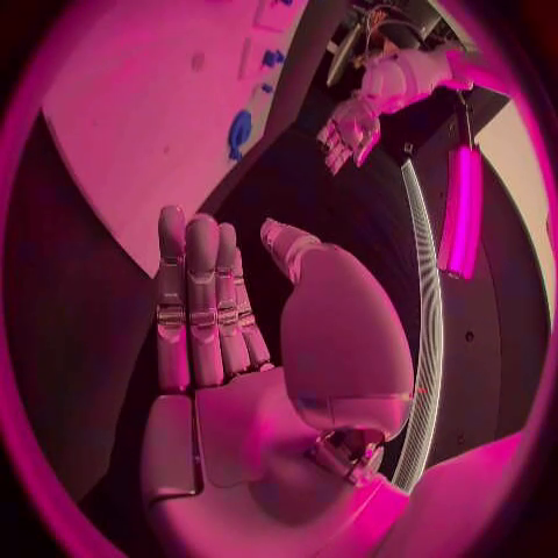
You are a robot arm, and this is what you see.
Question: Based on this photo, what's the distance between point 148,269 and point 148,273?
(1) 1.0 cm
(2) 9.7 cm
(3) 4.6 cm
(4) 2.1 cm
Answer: 1

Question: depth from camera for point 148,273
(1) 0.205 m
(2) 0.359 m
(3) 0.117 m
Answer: 1

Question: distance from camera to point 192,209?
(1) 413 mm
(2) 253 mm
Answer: 2

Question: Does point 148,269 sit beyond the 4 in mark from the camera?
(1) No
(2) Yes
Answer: 2

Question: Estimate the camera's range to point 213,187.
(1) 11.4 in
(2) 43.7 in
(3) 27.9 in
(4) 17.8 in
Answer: 1

